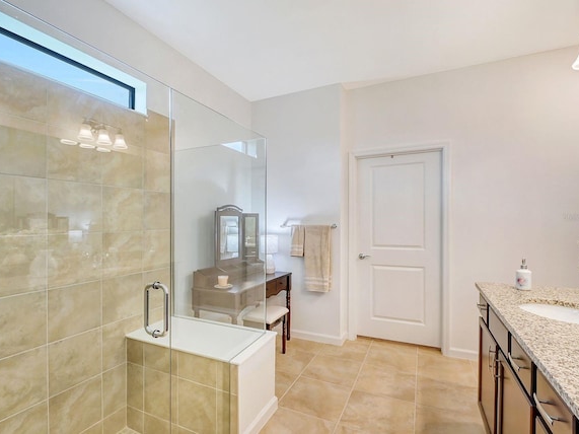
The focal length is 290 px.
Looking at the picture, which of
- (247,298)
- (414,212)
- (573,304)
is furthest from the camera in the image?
(414,212)

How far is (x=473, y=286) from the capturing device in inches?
111

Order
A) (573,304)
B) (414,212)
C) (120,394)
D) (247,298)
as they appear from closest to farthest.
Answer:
(573,304)
(120,394)
(247,298)
(414,212)

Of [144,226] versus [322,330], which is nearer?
[144,226]

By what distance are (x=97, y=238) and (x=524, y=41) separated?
3.49 m

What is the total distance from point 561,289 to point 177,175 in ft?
8.22

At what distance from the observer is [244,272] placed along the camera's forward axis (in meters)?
2.44

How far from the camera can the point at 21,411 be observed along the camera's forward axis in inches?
55.2

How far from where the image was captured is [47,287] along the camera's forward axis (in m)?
1.53

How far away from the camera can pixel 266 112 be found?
11.3ft

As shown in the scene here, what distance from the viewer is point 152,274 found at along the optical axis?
2.12m

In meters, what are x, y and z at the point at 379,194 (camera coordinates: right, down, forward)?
(0.96, -0.25, 3.19)

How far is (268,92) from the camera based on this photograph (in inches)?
129

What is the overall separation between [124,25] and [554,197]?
11.8ft

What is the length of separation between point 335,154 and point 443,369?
221 centimetres

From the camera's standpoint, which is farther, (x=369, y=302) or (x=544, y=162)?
(x=369, y=302)

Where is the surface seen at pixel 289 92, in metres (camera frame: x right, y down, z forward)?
(-0.01, -1.39, 3.28)

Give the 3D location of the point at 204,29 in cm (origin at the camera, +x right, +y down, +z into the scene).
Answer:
(-64, -140, 217)

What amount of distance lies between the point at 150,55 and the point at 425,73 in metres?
2.51

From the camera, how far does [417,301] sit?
120 inches

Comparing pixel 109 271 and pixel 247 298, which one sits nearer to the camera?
pixel 109 271

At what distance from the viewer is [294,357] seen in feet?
9.12

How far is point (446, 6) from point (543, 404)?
224 centimetres
